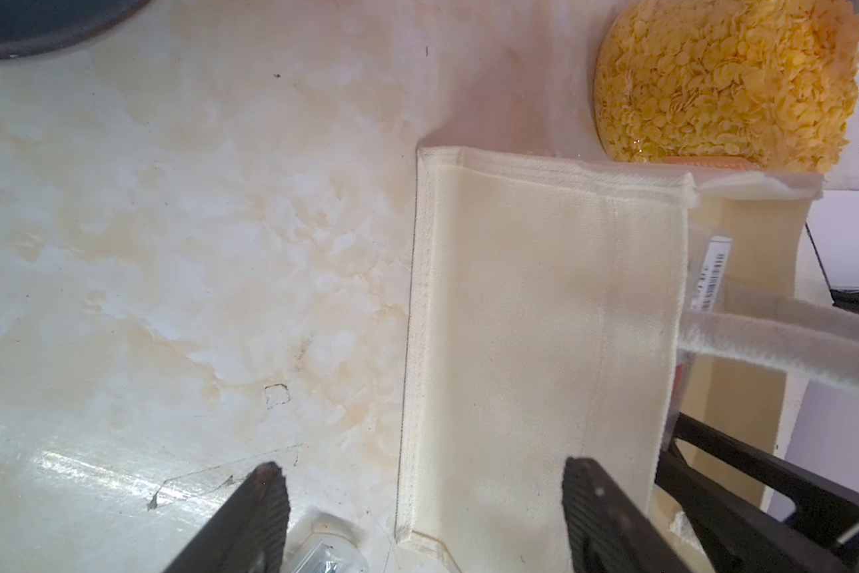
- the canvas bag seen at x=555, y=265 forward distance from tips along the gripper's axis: 9 centimetres
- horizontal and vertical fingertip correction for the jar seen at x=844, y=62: Right by 22 centimetres, up by 6 centimetres
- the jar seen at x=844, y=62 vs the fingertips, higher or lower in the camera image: Higher
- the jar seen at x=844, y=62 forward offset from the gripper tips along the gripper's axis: 19 centimetres
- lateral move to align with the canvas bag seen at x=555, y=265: Right by 5 centimetres
